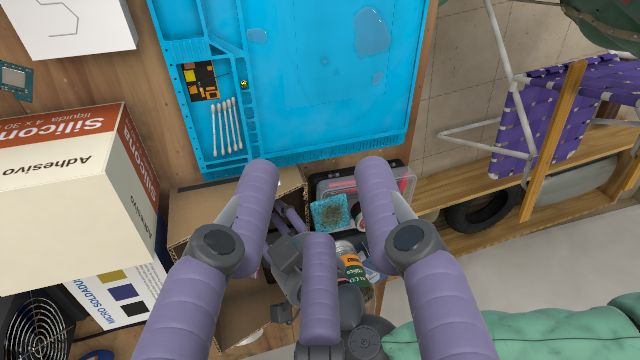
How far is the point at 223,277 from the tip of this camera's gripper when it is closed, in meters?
0.05

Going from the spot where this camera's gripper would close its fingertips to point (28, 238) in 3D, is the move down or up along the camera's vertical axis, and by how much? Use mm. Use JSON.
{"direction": "down", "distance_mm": 38}

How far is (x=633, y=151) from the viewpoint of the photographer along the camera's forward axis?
1199mm

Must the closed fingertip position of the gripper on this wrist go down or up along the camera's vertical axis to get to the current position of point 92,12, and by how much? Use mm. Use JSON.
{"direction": "up", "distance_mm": 157}

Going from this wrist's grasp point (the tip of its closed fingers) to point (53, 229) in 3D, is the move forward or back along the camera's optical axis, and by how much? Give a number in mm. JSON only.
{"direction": "forward", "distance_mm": 176}

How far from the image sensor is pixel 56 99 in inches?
14.18

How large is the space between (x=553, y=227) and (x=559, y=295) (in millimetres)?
554

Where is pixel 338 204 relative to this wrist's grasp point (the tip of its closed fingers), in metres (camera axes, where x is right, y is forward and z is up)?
(0.028, 0.376, -0.022)

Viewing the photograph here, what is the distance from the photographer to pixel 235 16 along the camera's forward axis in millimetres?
356

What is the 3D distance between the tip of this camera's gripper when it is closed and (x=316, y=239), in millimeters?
19

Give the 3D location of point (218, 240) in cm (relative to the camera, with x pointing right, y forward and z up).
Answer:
(-2.5, 8.6, -1.5)

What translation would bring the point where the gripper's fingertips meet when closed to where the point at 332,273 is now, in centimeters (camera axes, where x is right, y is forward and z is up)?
(0.6, 0.2, -2.2)

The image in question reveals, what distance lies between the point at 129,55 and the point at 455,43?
49.62 inches

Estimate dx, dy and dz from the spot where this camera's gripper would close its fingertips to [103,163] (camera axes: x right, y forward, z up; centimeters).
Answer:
(-18.4, 16.6, 2.8)

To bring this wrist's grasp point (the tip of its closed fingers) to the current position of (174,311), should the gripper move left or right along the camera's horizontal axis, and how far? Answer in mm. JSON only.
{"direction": "left", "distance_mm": 28}

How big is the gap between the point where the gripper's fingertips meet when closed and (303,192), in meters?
0.35

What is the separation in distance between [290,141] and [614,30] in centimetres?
48.9

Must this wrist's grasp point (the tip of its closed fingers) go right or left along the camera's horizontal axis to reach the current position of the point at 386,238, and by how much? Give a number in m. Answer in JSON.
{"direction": "right", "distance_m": 0.018}

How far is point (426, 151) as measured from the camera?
1642 millimetres

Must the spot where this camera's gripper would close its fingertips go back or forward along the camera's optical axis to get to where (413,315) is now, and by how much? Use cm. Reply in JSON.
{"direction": "back", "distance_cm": 5.5}
